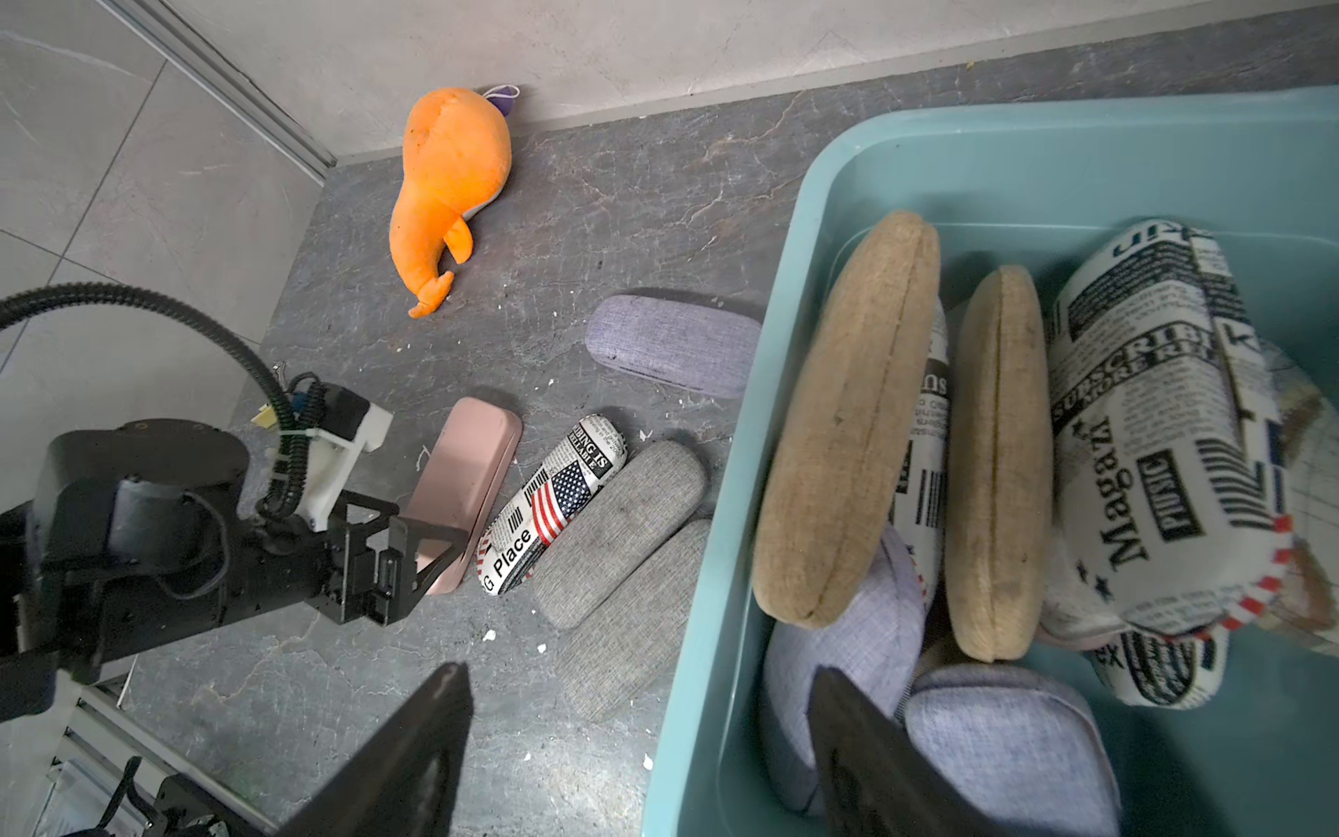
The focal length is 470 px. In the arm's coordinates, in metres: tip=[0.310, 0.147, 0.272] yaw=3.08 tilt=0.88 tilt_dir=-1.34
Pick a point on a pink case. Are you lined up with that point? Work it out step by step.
Pink case: at (453, 498)
Going straight down, the gripper lands at: (731, 650)
Offset right in the picture ≈ -0.267 m
Offset up in the picture ≈ 0.101 m
Picture right, in the arm's axes = (cos(yaw), sin(yaw)) = (cos(3.08), sin(3.08)) = (-0.998, 0.062)
Picture up, in the arm's axes = (-sin(yaw), cos(yaw)) = (-0.062, -0.998)
Move = offset right × picture right + offset up × picture up = -0.267 × (-0.998, 0.062) + 0.101 × (-0.062, -0.998) = (0.260, -0.117) m
Target = tip + move = (0.310, 0.147) + (0.260, -0.117) = (0.570, 0.030) m
Length of the move = √(0.260² + (-0.117)²) = 0.285 m
Lined up (within 0.02 m)? 0.285 ≥ 0.02, so no
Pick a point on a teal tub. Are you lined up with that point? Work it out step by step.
Teal tub: at (1029, 181)
Going straight down, the gripper lands at: (731, 650)
Offset right in the picture ≈ 0.141 m
Offset up in the picture ≈ 0.177 m
Picture right, in the arm's axes = (cos(yaw), sin(yaw)) = (cos(3.08), sin(3.08)) = (-0.998, 0.062)
Picture up, in the arm's axes = (-sin(yaw), cos(yaw)) = (-0.062, -0.998)
Move = offset right × picture right + offset up × picture up = 0.141 × (-0.998, 0.062) + 0.177 × (-0.062, -0.998) = (-0.152, -0.168) m
Target = tip + move = (0.310, 0.147) + (-0.152, -0.168) = (0.158, -0.021) m
Length of the move = √((-0.152)² + (-0.168)²) = 0.227 m
Lined up (within 0.02 m)? 0.227 ≥ 0.02, so no
